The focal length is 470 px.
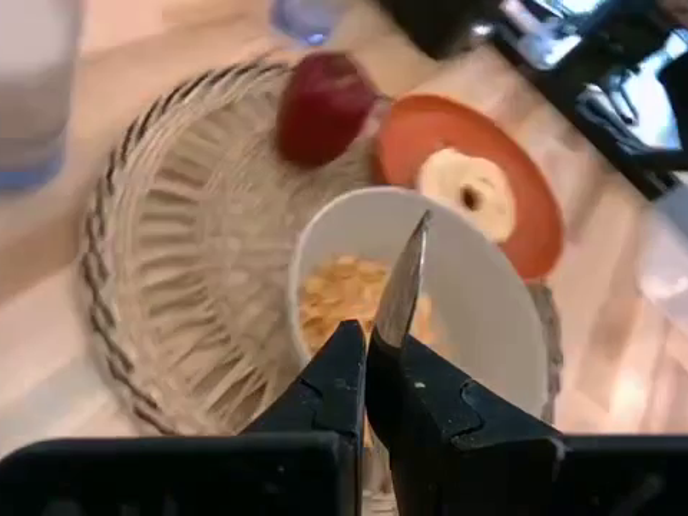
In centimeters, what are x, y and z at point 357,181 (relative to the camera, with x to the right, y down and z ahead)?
(1.1, -6.4, 38.9)

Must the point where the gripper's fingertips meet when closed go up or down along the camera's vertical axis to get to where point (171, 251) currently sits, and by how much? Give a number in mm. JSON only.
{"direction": "up", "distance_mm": 24}

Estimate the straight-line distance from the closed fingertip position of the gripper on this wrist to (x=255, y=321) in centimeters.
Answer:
19.1

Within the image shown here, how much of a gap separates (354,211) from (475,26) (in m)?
0.376

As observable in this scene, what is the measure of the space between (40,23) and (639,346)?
0.542 metres

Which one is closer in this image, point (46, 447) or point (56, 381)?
point (46, 447)

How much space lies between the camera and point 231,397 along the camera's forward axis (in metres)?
0.259

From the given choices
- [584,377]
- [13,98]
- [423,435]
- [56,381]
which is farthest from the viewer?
[584,377]

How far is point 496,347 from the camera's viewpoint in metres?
0.314

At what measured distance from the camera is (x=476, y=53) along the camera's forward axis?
61.3 centimetres

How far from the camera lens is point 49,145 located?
0.246 meters

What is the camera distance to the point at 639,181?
636mm

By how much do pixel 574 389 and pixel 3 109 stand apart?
0.438 m

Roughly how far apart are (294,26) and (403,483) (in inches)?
17.42

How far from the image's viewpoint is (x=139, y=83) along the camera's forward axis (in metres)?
0.337

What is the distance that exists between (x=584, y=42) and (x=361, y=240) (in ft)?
1.596

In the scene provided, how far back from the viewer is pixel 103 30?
0.344 metres

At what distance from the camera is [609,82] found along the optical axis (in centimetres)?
62.6

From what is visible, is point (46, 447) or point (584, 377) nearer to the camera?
point (46, 447)

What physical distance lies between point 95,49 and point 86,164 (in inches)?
4.15

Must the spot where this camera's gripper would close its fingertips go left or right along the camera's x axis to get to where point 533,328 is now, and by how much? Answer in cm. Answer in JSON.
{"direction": "right", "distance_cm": 11.6}

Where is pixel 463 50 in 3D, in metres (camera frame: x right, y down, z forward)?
(0.150, -0.262, 0.593)

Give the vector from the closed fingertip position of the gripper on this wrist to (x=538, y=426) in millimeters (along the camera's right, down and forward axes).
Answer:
(19, 2, -49)

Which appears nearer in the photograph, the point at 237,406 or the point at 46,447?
the point at 46,447

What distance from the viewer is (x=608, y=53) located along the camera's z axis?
1.936 ft

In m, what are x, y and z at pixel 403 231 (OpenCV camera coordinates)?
(0.040, -0.018, 0.318)

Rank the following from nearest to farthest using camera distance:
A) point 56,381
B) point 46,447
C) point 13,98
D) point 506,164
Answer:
point 46,447 → point 13,98 → point 56,381 → point 506,164
